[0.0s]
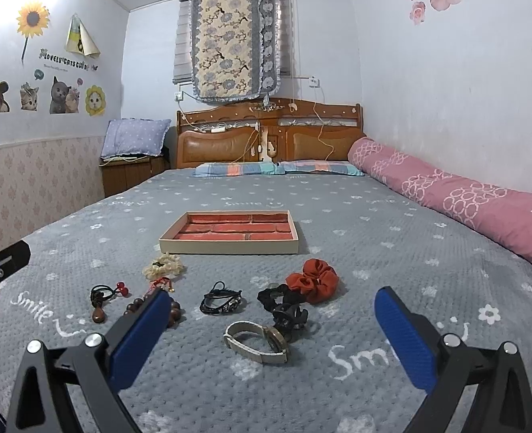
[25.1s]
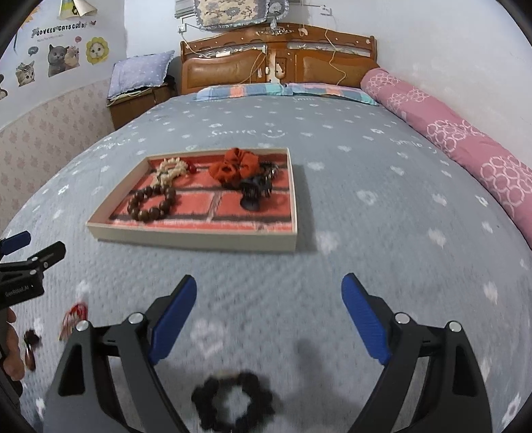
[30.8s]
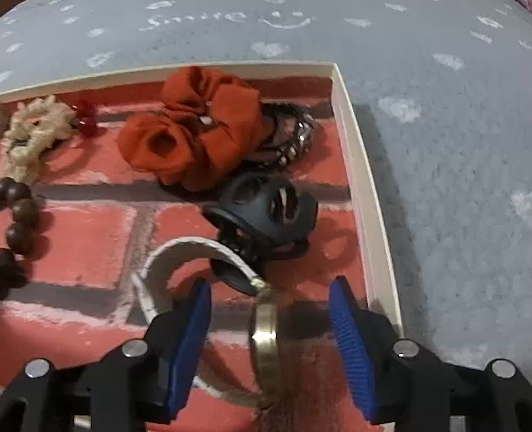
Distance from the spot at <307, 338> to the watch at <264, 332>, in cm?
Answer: approximately 4.5 cm
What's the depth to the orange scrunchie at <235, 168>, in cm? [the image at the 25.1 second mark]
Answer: approximately 35.0 cm
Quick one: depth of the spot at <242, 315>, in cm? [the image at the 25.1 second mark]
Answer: approximately 19.2 cm
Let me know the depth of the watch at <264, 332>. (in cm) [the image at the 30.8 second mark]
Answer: approximately 10.7 cm
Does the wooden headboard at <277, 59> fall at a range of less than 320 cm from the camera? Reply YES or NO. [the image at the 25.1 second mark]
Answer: YES
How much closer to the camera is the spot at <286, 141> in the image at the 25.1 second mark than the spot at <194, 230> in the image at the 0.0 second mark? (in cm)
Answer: 15.2 cm
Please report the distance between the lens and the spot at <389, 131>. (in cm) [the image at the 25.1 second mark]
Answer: approximately 66.6 cm
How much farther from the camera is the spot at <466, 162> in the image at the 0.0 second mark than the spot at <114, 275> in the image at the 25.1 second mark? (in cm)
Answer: 64.7 cm
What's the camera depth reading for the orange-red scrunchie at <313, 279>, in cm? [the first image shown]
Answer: approximately 40.1 cm
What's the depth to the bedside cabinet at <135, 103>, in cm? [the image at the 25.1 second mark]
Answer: approximately 140.8 cm
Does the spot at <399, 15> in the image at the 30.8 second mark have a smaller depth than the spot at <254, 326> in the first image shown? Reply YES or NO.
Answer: NO
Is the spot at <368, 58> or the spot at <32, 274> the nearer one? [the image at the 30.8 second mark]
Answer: the spot at <32, 274>
